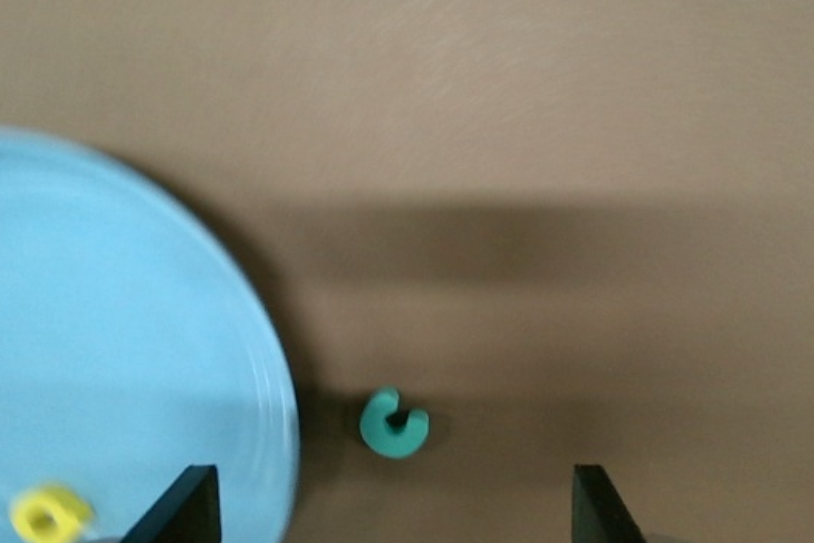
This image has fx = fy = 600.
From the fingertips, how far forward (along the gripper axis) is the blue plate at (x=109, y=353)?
About 6.0 cm
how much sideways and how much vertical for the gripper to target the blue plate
Left: 11.2 cm; up: 1.9 cm
